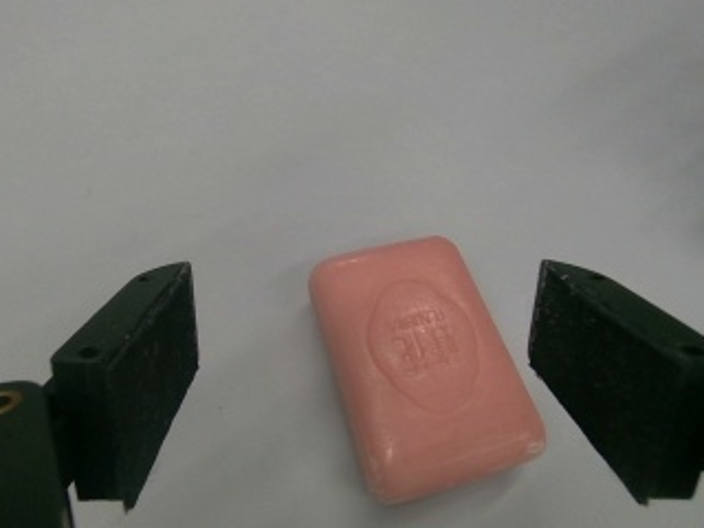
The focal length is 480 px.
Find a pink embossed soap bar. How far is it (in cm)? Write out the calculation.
Location: (443, 414)
Opposite edges: (393, 245), (462, 481)
Apparent size = √((462 − 393)² + (481 − 245)²) = 246 px
True size ≈ 7.5 cm
Depth = focal length × true size / apparent size = 480 × 7.5 / 246 = 14.6 cm
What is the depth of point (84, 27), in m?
0.264
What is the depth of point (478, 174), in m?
0.214
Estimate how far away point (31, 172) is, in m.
0.211
